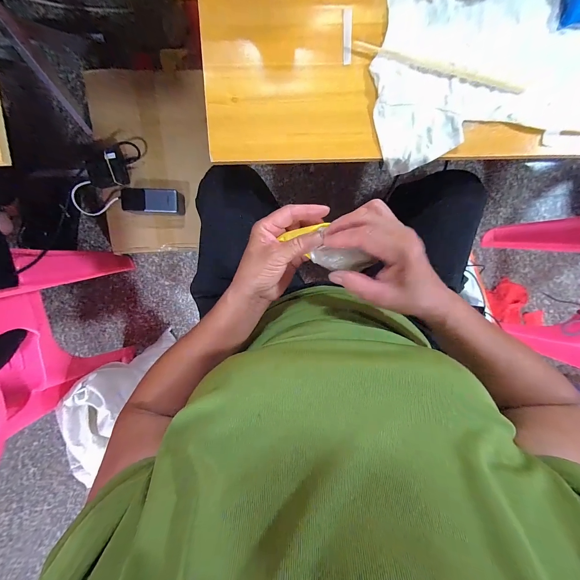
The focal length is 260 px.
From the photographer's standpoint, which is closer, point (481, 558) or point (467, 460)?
point (481, 558)

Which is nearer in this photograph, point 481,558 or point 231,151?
point 481,558

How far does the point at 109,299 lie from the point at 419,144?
3.193 ft

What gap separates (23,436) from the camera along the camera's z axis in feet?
3.05

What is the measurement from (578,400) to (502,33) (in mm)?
439

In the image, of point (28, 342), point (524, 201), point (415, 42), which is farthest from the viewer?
point (524, 201)

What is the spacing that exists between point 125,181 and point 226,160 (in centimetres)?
44.0

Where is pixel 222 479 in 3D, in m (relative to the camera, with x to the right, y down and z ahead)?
(-0.043, 0.120, 0.166)

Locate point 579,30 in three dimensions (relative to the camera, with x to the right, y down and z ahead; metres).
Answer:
(0.366, -0.327, 0.331)

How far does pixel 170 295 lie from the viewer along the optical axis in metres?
0.88

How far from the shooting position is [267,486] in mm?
163

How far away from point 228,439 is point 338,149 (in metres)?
0.37

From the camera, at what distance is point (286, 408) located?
192 millimetres

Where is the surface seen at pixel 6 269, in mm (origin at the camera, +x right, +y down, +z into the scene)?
(-646, -47, 597)

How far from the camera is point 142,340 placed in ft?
2.93

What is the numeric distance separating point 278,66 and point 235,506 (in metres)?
0.46

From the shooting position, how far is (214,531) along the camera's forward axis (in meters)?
0.15

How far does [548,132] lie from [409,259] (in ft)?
1.09

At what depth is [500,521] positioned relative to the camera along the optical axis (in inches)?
5.75

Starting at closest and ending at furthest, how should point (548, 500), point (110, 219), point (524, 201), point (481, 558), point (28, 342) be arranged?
1. point (481, 558)
2. point (548, 500)
3. point (28, 342)
4. point (110, 219)
5. point (524, 201)

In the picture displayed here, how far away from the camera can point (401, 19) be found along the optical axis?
0.33 metres

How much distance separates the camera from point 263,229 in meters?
0.29
